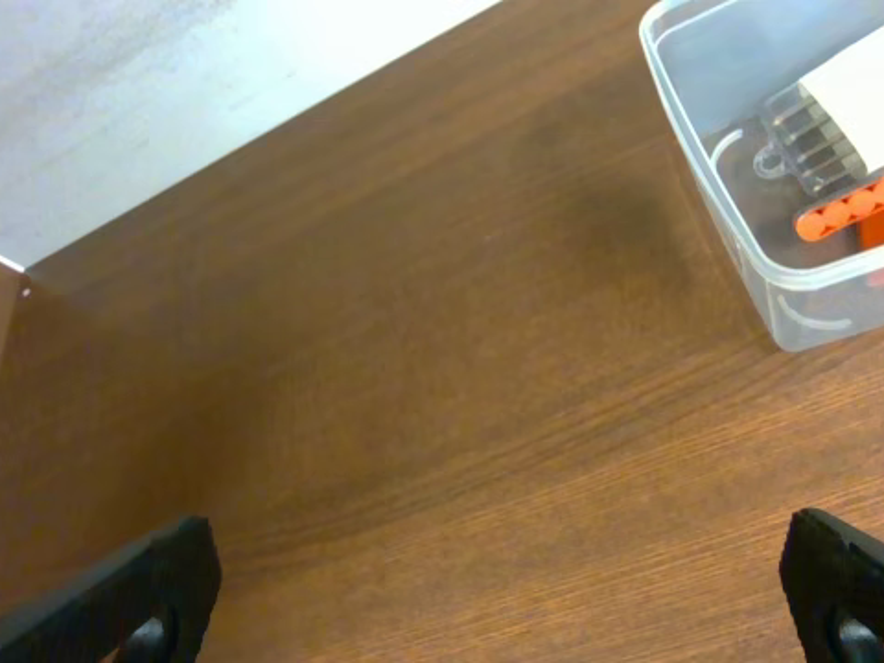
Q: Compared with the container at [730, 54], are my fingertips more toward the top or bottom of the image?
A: bottom
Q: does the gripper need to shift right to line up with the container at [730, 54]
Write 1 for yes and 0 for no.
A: 1
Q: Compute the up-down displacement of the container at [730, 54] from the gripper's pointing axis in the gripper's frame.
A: 0.07m up
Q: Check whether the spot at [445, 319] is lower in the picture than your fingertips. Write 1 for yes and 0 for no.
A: 0
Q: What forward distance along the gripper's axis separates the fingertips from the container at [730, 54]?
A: ~0.30m
